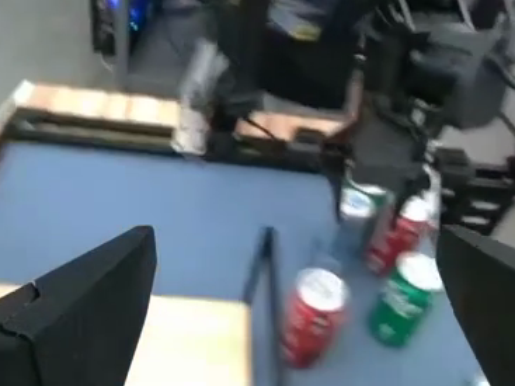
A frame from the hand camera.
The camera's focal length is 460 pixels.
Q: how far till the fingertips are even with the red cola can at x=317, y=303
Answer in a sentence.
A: The along-axis distance from the fingertips to the red cola can at x=317, y=303 works out to 12.3 inches.
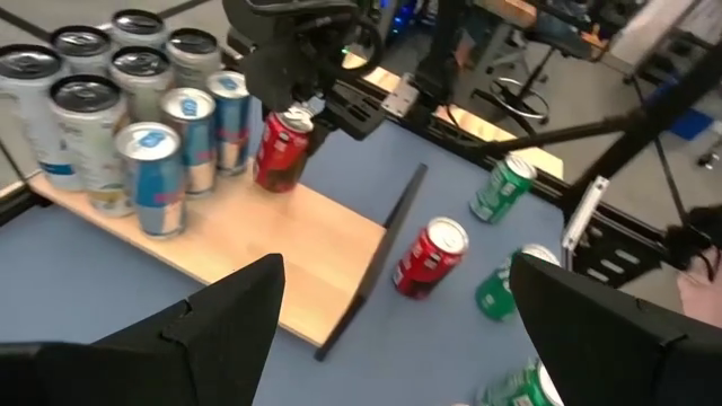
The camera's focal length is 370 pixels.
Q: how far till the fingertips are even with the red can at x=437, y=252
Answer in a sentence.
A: The along-axis distance from the fingertips to the red can at x=437, y=252 works out to 12.0 inches.
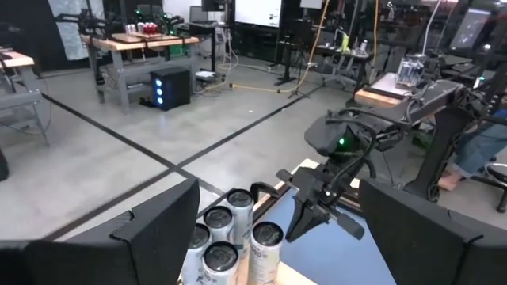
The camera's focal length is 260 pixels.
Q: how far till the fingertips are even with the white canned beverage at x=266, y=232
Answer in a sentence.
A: The along-axis distance from the fingertips to the white canned beverage at x=266, y=232 works out to 11.2 inches.
